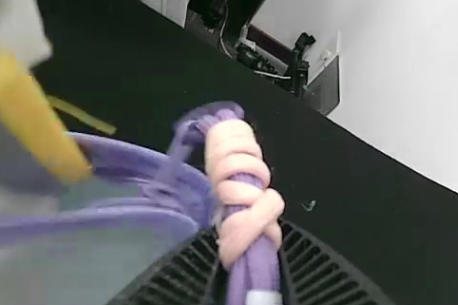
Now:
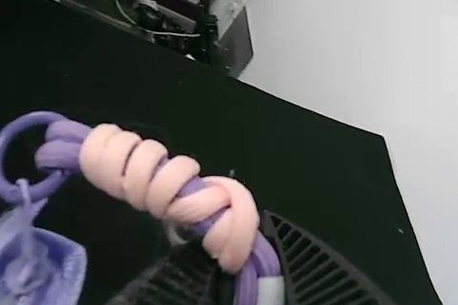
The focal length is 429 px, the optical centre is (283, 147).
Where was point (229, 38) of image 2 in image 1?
[318, 84]
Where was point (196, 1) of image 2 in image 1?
[292, 47]
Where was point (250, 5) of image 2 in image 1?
[343, 55]
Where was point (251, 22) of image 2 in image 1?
[342, 70]
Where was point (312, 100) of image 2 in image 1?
[392, 151]
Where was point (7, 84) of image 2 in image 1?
[135, 90]
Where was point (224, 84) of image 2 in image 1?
[314, 119]
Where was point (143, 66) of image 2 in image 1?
[246, 92]
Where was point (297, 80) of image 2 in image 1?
[380, 130]
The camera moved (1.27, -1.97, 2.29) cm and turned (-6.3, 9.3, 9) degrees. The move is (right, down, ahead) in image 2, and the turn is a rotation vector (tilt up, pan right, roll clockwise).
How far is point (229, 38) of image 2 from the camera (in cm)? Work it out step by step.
In image 1: (318, 84)
Lens distortion: small
With the camera's turn undone = (318, 84) rotated by (6.3, -9.3, -9) degrees = (234, 35)
Parallax in x = 234 - 229 = 5 px, too small to triangulate
Depth: about 157.3 cm
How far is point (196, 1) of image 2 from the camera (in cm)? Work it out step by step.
In image 1: (292, 47)
Lens distortion: small
With the camera's turn undone = (292, 47) rotated by (6.3, -9.3, -9) degrees = (201, 0)
Parallax in x = 201 - 196 = 5 px, too small to triangulate
Depth: about 181.7 cm
